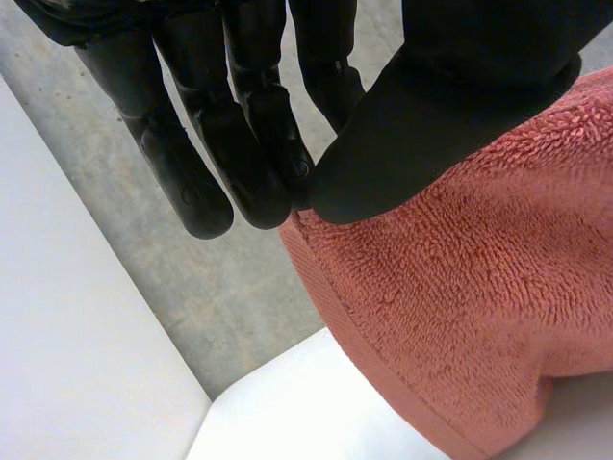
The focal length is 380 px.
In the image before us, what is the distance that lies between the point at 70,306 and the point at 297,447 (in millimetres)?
310

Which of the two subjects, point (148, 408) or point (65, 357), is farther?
point (148, 408)

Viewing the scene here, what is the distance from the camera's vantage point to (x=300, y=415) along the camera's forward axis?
407 millimetres

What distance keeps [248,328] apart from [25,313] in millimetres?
326

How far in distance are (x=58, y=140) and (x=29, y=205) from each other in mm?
181

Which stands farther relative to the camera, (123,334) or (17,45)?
(17,45)

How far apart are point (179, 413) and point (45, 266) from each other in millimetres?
262

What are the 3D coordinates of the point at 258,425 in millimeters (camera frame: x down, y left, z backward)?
(230, 57, -440)

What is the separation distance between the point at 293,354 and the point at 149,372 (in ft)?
0.69

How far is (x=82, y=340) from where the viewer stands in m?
0.43

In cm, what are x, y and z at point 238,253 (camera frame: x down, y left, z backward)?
(3.9, 11.3, -62.8)

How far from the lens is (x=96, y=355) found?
1.444 feet

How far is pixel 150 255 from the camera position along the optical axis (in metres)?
0.63

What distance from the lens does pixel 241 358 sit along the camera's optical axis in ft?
2.09

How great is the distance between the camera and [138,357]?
20.11 inches

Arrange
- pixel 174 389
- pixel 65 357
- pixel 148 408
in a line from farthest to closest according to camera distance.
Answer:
pixel 174 389, pixel 148 408, pixel 65 357

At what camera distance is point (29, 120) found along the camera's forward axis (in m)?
0.60

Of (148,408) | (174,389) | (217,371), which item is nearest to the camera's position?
(148,408)

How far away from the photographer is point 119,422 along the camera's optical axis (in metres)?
0.41

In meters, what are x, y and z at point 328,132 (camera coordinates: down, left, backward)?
(-0.160, -0.036, -0.620)

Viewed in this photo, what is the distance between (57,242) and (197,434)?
322 millimetres

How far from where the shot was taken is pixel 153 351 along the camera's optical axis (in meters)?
0.55

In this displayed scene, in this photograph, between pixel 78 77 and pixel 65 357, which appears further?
pixel 78 77
